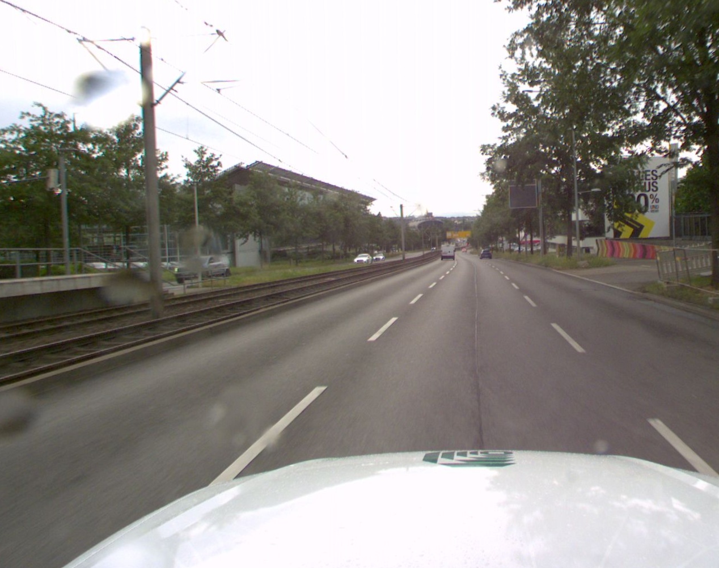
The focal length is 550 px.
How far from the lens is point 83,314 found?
16.9 meters

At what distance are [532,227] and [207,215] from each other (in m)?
30.8

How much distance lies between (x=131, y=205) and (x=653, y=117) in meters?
32.3

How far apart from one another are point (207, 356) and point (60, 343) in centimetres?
480

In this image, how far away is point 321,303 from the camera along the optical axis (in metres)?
15.8

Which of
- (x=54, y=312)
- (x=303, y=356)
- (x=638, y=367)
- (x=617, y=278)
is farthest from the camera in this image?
(x=617, y=278)

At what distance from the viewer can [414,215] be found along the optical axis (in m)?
69.7

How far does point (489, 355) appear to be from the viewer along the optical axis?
24.6ft

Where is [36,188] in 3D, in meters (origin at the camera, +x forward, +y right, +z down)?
(33.21, -16.90, -5.23)

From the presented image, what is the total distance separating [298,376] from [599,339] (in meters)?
4.67

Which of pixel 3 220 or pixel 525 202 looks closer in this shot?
pixel 3 220

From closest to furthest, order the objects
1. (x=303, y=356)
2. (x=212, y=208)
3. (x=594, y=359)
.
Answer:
(x=594, y=359) → (x=303, y=356) → (x=212, y=208)

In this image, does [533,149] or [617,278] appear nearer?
[617,278]

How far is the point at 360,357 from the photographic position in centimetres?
783

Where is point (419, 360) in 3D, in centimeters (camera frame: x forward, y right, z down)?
(745, 87, 101)

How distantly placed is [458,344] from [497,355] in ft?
3.47

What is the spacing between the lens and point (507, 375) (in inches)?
248

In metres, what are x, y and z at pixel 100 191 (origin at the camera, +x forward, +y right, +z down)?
(35.52, -14.73, -5.50)

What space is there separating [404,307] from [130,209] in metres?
28.7

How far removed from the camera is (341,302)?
15.8 meters

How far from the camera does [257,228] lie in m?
63.4

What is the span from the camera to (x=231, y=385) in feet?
21.9

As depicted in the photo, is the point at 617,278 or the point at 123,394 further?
the point at 617,278
